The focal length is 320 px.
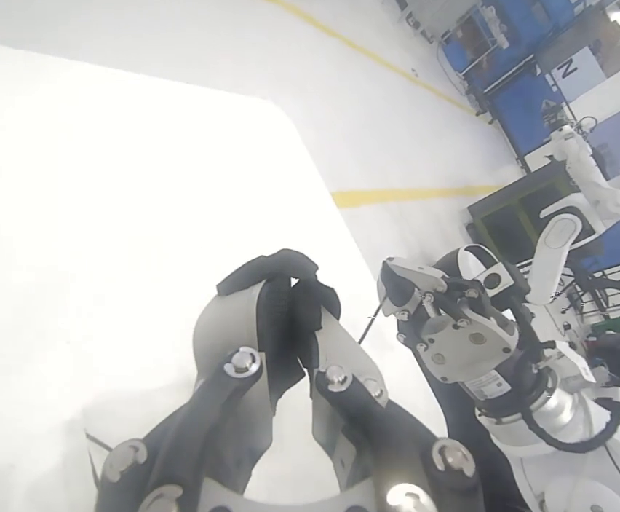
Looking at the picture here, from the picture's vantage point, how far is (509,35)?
5.85 m

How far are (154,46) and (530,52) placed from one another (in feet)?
21.63

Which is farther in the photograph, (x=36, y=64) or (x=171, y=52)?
(x=171, y=52)

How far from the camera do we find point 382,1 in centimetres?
464.1

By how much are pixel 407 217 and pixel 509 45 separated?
5.25m

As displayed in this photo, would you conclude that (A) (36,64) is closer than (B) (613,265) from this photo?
Yes

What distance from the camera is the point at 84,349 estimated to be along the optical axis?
0.23 meters

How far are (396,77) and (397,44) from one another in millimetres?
928

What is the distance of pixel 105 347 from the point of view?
0.773 feet

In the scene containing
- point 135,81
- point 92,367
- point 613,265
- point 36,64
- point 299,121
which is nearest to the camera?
point 92,367

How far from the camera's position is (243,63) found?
5.982 ft

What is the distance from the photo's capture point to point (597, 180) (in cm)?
148.0

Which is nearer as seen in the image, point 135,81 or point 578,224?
point 135,81

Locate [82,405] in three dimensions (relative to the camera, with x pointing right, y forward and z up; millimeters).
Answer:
(-160, 210, -105)

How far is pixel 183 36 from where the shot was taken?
5.194 ft

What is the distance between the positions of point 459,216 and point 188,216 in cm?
334.2

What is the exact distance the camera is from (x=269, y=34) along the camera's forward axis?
84.79 inches

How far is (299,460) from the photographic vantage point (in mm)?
298

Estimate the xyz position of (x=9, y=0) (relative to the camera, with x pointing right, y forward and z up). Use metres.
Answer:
(-0.940, 1.068, 0.783)

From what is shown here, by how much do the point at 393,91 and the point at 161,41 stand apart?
8.234 feet

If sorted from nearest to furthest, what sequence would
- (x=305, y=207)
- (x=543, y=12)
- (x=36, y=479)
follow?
(x=36, y=479)
(x=305, y=207)
(x=543, y=12)

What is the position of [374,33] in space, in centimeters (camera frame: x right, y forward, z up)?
(66.7, 378.0, 231.3)

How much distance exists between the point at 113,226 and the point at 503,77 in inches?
292.41
